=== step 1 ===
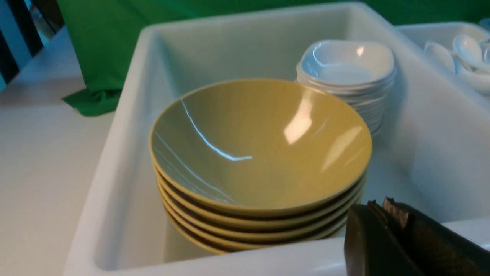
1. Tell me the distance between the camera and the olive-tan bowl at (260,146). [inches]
Somewhere near 17.5 inches.
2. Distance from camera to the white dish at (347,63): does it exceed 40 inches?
no
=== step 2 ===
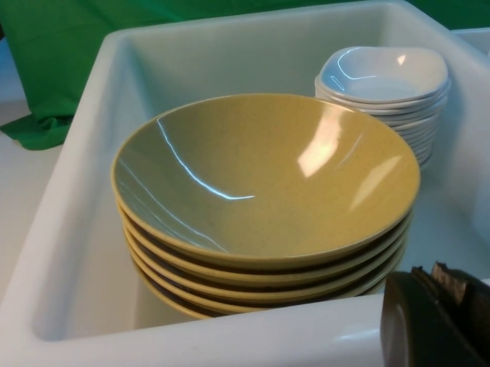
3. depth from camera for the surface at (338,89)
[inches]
I'd say 19.0 inches.
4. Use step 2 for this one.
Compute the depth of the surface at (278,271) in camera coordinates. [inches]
11.0 inches.
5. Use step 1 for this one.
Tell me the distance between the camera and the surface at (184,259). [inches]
Roughly 15.7 inches from the viewpoint.
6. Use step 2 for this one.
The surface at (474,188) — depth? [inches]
Maybe 18.0 inches.
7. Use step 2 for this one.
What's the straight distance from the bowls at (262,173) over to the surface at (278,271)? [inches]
Straight line: 6.6 inches.
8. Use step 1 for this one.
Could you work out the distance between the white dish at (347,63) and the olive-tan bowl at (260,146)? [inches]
Roughly 7.8 inches in a straight line.
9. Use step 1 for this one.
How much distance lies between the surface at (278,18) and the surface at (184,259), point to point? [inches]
Somewhere around 17.5 inches.
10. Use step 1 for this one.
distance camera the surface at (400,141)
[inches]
Estimated at 19.6 inches.
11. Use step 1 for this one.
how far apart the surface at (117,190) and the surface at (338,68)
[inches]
About 14.1 inches, straight-line.
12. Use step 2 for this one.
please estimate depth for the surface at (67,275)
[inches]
11.1 inches or so.
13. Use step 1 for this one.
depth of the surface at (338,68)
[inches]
About 20.3 inches from the camera.
